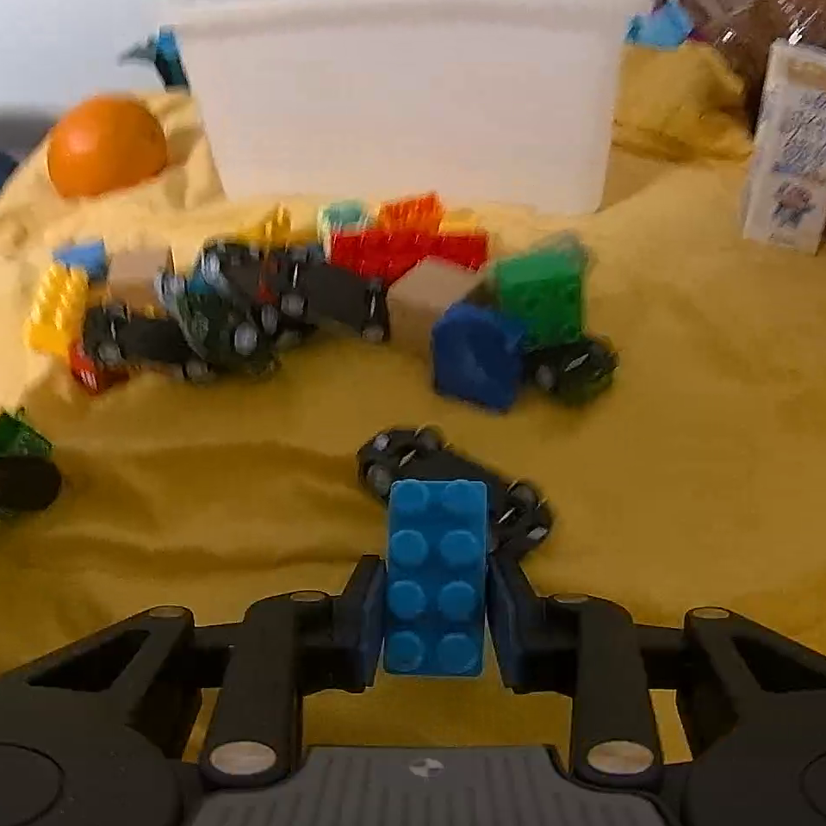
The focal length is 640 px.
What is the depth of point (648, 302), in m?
0.28
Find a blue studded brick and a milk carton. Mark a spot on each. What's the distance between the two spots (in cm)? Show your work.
Blue studded brick: pixel (437, 574), depth ≈ 12.7 cm
Milk carton: pixel (799, 146), depth ≈ 29.6 cm
Difference across the image ≈ 27.4 cm
Depth difference = 29.6 - 12.7 = 16.9 cm
Distance = √(difference across the image² + depth difference²) = √(27.4² + 16.9²) = 32.2 cm
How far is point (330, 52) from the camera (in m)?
0.29
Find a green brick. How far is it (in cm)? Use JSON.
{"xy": [18, 435], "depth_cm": 19.3}
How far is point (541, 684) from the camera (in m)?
0.09
